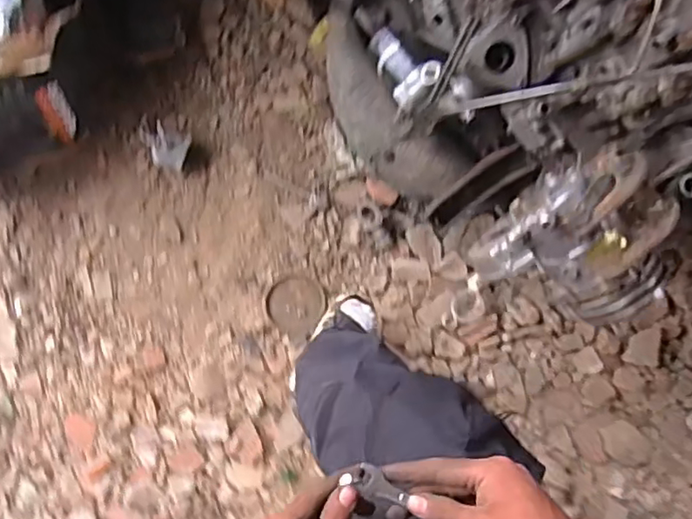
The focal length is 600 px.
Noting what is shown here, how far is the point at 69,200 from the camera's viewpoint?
132.9cm

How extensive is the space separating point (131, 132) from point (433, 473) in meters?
1.15

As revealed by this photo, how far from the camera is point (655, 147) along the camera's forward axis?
1035mm

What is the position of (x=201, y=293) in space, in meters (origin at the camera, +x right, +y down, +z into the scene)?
(-0.343, 0.082, 1.362)

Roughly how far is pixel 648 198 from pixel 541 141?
7.26 inches

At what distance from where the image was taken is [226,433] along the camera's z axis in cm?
131.5

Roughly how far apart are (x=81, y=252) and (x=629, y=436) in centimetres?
133.4

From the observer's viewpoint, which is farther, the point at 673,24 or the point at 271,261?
the point at 271,261

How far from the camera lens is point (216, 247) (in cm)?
136.2

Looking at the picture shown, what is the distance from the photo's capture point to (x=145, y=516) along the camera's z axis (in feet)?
4.11

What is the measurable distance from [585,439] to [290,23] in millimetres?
1163

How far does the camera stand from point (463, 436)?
0.69 m

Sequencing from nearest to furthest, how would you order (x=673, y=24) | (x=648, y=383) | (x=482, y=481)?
(x=482, y=481) < (x=673, y=24) < (x=648, y=383)

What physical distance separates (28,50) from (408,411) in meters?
0.93

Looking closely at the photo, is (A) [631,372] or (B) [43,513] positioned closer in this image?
(B) [43,513]

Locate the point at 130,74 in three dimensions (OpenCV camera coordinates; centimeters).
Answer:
(-48.9, -40.6, 133.5)

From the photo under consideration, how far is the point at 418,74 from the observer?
110.6 centimetres

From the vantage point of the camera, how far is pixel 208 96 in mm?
1414

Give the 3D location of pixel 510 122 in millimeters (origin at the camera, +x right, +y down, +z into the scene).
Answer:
(257, -215, 1079)

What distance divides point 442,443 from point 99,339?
0.91m

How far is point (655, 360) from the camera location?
1486 millimetres

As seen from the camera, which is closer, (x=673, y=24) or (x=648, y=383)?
(x=673, y=24)

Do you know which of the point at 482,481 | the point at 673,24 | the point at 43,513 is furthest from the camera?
the point at 43,513
